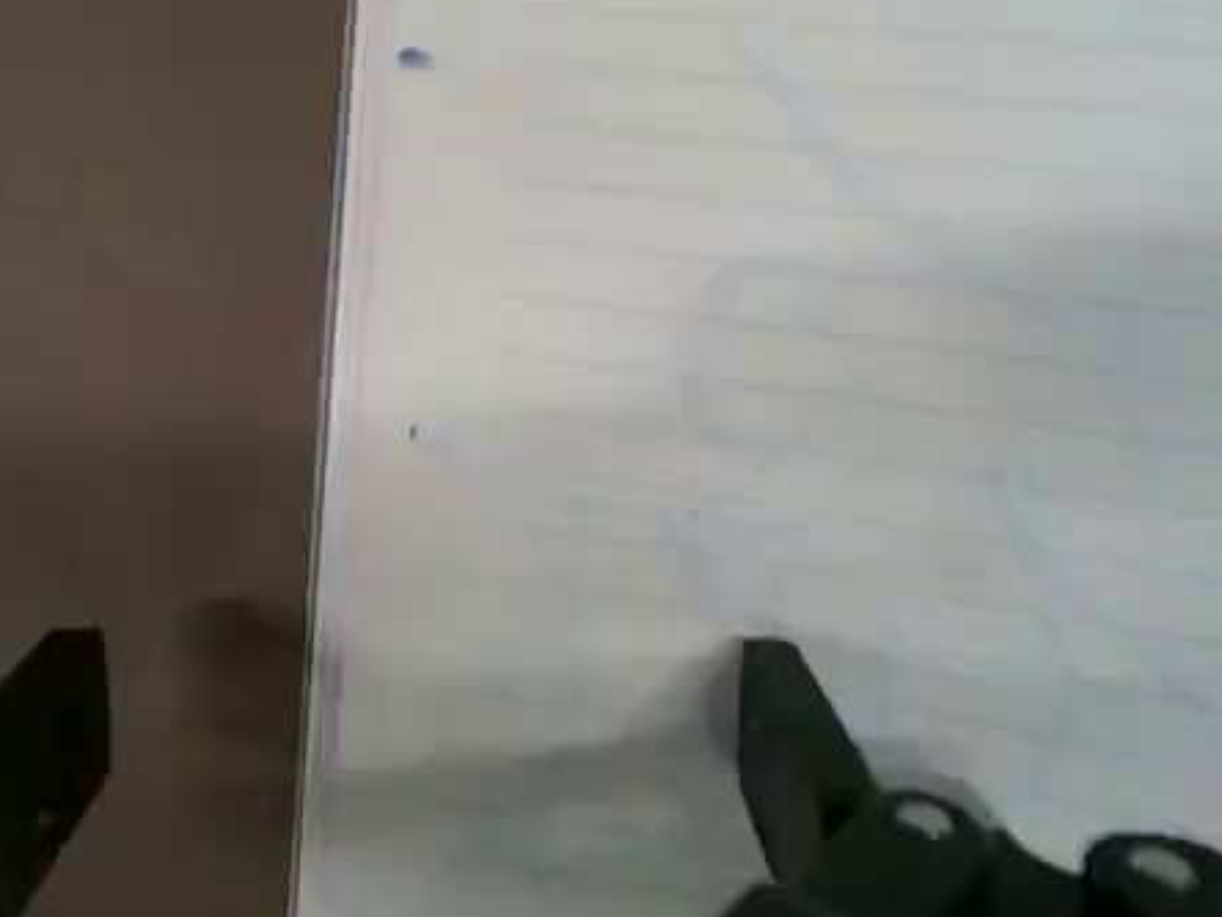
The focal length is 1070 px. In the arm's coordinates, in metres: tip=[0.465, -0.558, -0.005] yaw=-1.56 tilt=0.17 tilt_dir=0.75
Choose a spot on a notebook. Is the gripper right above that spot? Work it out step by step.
Notebook: at (849, 268)
Going straight down, the gripper lands at: (427, 650)
Offset right in the image ≈ 0.059 m
Offset up in the image ≈ 0.055 m
Image right, in the arm's axes = (cos(yaw), sin(yaw)) = (cos(-1.56), sin(-1.56)) = (0.011, -1.000)
Image up, in the arm's axes = (-sin(yaw), cos(yaw)) = (1.000, 0.011)
Move = offset right × image right + offset up × image up = 0.059 × (0.011, -1.000) + 0.055 × (1.000, 0.011) = (0.056, -0.058) m
New position = tip + move = (0.465, -0.558) + (0.056, -0.058) = (0.521, -0.616) m
Distance to move = √(0.056² + (-0.058)²) = 0.081 m
Lined up (within 0.02 m)? 0.081 ≥ 0.02, so no
